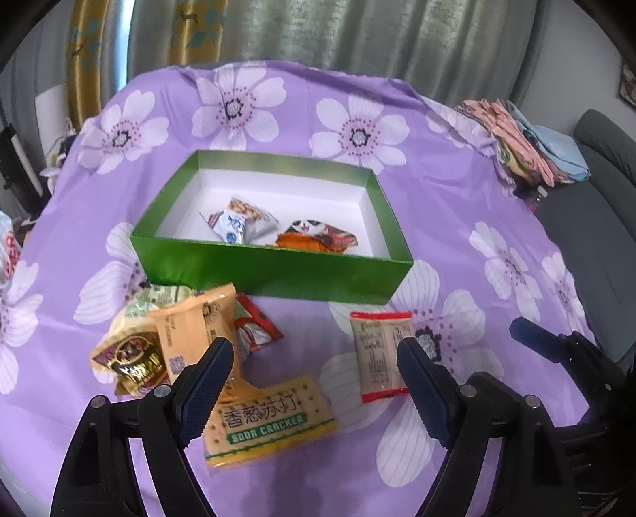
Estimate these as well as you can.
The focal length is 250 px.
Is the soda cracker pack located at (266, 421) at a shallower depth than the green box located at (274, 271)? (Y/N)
Y
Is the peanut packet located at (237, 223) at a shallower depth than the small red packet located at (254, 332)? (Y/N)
N
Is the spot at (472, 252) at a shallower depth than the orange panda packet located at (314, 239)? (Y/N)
N
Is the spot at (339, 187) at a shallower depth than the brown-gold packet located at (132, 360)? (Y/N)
N
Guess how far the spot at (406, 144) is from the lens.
20.7 in
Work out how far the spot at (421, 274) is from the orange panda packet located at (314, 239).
6.6 in
